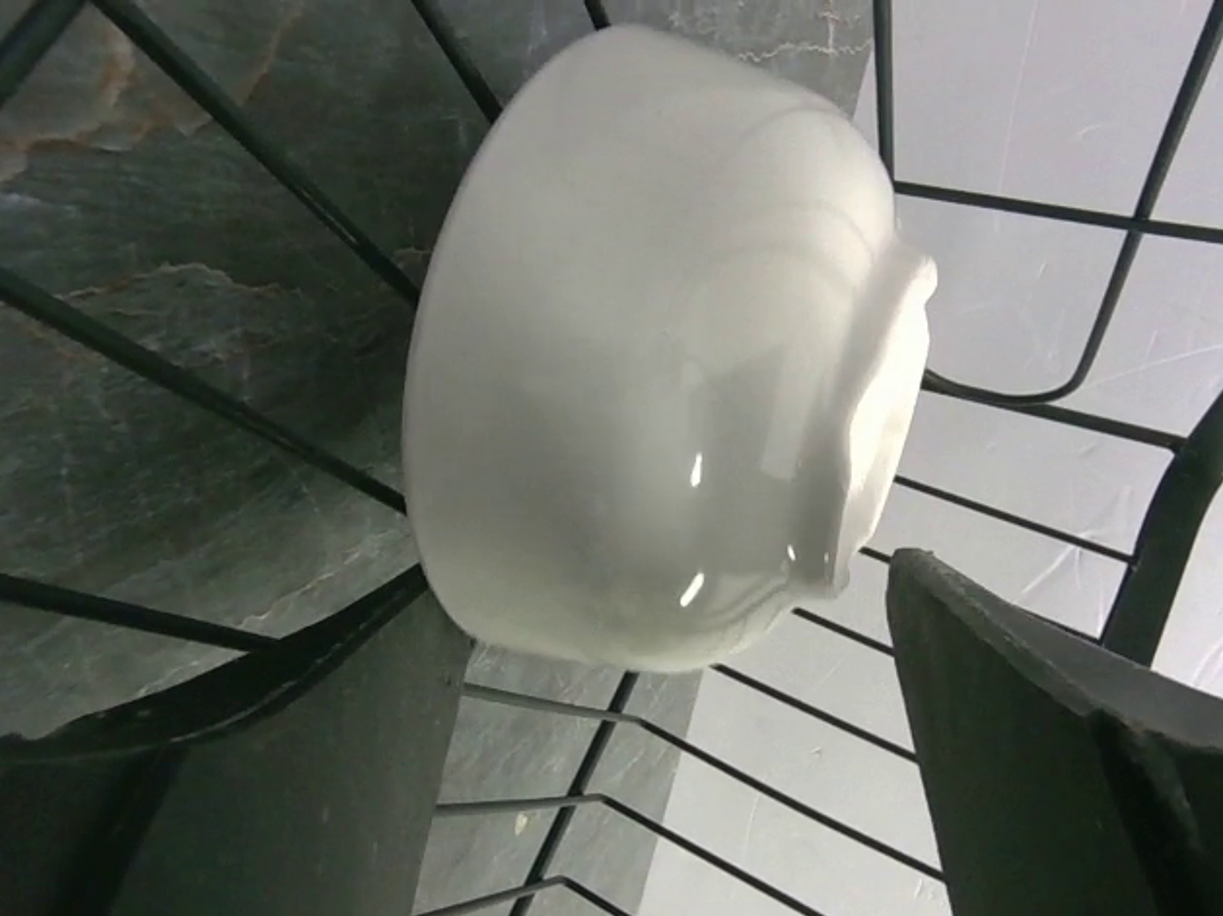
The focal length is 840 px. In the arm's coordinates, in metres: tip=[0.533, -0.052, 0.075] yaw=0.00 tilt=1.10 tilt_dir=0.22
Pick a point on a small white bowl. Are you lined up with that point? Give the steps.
Small white bowl: at (646, 331)
Going straight down, the gripper lands at: (427, 467)
Error right in the image ≈ -0.018 m (measured in the arm's xy plane; from this camera angle, the point appears right of the landing spot)
Error up in the image ≈ 0.058 m
Image right, in the arm's axes = (cos(yaw), sin(yaw)) = (cos(0.00), sin(0.00)) = (1.000, 0.000)
Image up, in the arm's axes = (-sin(yaw), cos(yaw)) = (0.000, 1.000)
Move = error right * image right + error up * image up = -0.018 * (1.000, 0.000) + 0.058 * (0.000, 1.000) = (-0.018, 0.058) m
New position = tip + move = (0.533, -0.052) + (-0.018, 0.058) = (0.515, 0.006) m
Distance to move = sqrt((-0.018)^2 + 0.058^2) = 0.061 m
Lined up (within 0.02 m)? 0.061 >= 0.02, so no
